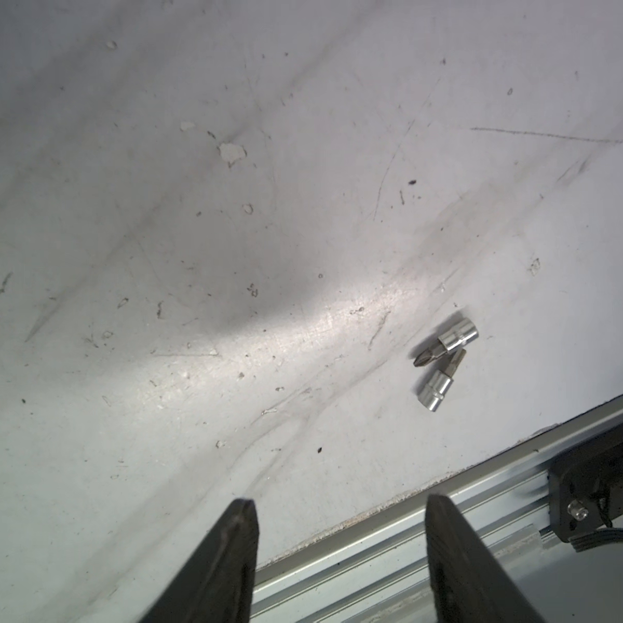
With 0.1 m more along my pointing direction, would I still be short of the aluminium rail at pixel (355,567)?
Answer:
no
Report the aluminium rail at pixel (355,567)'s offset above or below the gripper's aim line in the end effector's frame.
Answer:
0.136 m down
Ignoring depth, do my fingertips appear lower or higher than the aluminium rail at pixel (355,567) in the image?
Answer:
higher
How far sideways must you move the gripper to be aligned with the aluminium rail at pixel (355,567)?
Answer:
0.018 m to the right
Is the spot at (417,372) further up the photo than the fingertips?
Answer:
yes
